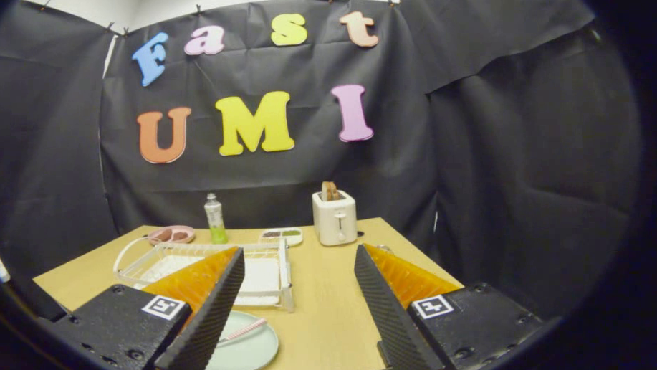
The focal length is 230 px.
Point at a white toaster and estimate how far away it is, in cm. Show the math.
Pixel: (335, 217)
Opposite edges: (313, 219), (355, 216)
Size in pixels = sqrt((355 - 313)^2 + (219 - 216)^2) = 42 px
Physical size ≈ 13.8 cm
Distance = focal length * physical size / size in pixels = 230 * 13.8 / 42 = 75.6 cm
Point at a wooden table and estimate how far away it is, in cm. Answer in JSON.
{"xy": [332, 318], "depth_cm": 33.0}
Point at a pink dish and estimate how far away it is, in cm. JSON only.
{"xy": [172, 234], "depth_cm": 82.7}
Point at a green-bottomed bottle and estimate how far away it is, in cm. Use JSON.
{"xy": [216, 219], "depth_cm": 77.3}
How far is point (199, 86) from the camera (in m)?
1.022
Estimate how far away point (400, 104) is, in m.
1.051
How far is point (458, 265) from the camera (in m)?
0.741
